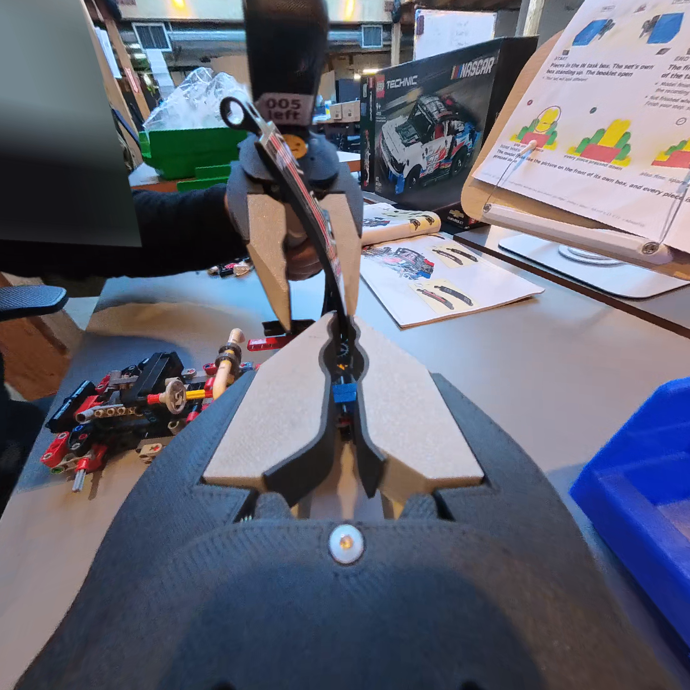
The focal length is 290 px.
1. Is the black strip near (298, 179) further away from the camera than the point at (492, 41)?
Nope
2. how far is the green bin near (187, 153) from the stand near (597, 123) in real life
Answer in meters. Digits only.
0.843
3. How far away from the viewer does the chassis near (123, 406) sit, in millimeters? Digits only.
211
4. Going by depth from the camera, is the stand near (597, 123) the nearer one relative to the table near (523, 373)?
Nope
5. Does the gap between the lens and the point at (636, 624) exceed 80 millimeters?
Yep
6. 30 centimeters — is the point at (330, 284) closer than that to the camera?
Yep
